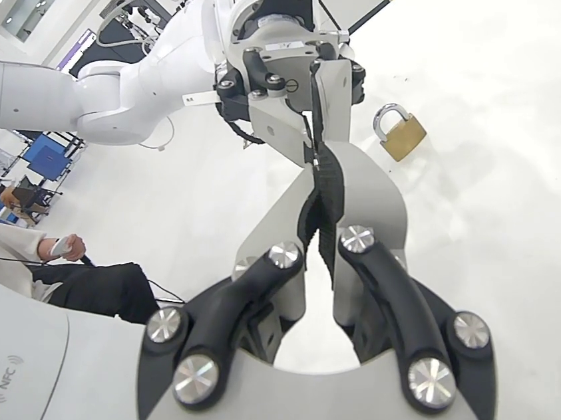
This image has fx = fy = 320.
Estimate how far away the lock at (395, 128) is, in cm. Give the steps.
True size ~ 4.2 cm
Edges: (380, 144), (411, 114)
Apparent size = sqrt((411 - 380)**2 + (144 - 114)**2) = 43 px
Distance = focal length * true size / apparent size = 320 * 4.2 / 43 = 31.3 cm
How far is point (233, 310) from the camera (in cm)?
7.0
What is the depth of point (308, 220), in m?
0.109
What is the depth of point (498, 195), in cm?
24.8
